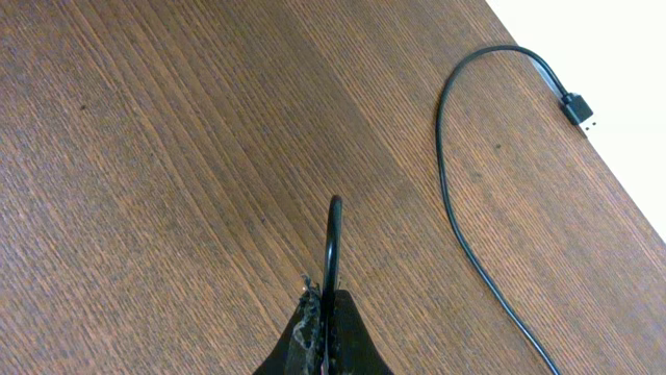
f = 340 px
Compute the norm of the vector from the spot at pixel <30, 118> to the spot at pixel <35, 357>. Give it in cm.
9.6 centimetres.

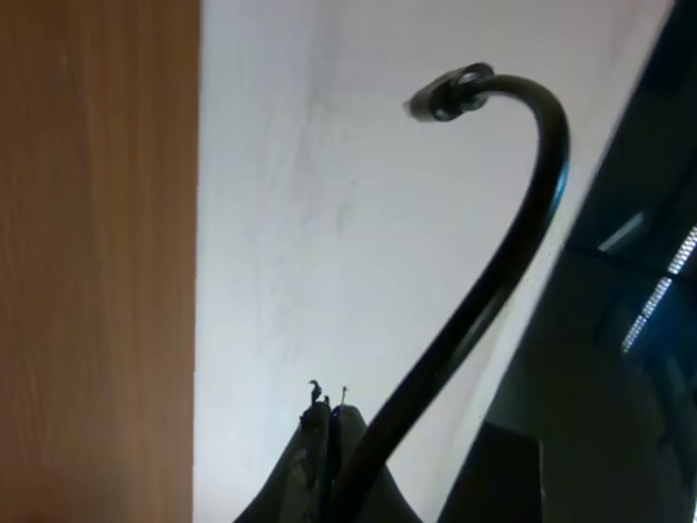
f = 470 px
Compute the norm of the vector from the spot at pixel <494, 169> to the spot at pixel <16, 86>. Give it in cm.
36.2 centimetres.

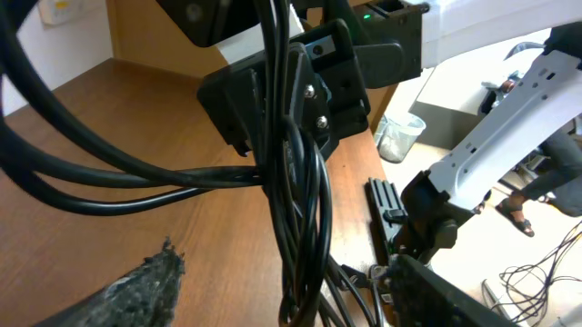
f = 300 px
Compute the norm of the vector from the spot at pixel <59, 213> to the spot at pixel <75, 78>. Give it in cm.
47.1 centimetres.

